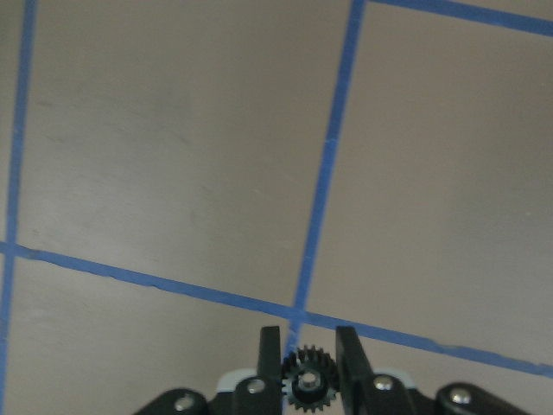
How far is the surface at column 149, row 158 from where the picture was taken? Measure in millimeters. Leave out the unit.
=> 308
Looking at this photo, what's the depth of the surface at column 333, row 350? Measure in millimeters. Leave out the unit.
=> 319
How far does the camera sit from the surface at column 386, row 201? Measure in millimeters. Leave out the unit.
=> 298
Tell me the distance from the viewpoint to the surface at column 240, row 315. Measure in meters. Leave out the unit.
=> 0.321
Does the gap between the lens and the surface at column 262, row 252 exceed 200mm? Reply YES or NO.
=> YES
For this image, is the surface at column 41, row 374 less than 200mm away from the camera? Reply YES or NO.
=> NO
